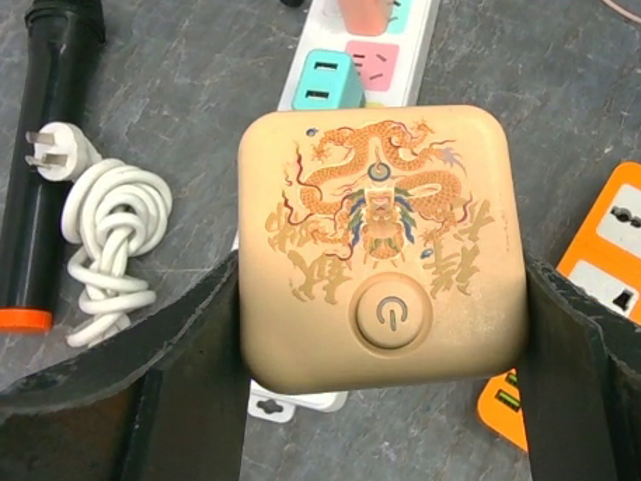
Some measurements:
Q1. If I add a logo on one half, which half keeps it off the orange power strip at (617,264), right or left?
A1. left

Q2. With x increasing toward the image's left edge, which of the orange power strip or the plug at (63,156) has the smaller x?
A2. the orange power strip

